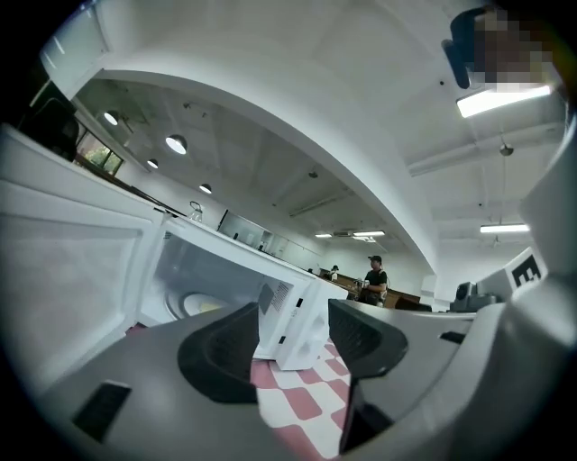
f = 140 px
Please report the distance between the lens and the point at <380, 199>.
61.9 in
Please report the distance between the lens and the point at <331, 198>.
147.3 in
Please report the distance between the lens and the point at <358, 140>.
58.2 in
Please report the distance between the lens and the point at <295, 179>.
143.1 in
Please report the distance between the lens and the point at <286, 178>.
146.9 in
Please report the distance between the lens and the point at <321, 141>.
48.5 in
